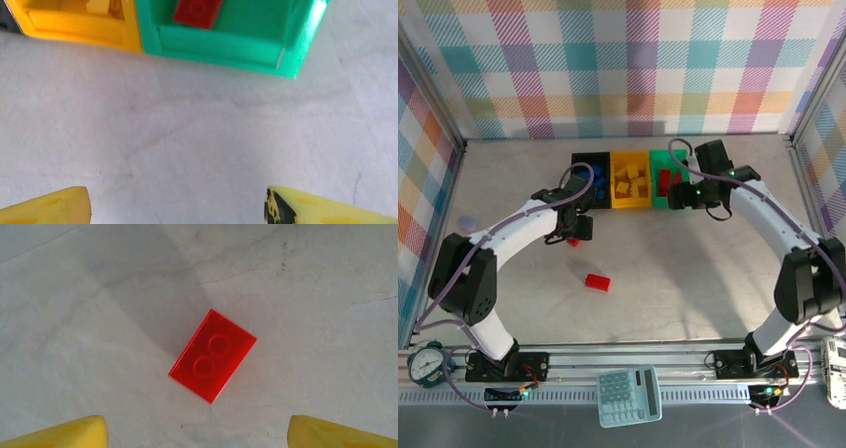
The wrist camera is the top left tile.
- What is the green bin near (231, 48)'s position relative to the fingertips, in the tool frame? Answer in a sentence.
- The gripper-frame move from the fingertips to the green bin near (231, 48) is 1.6 in to the right, 0.7 in up and 5.0 in forward.
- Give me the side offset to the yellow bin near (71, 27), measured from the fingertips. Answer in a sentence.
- Seen from the wrist camera, the yellow bin near (71, 27) is offset from the fingertips by 3.5 in to the left.
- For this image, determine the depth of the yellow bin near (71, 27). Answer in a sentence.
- The camera is separated from the yellow bin near (71, 27) by 9.2 in.
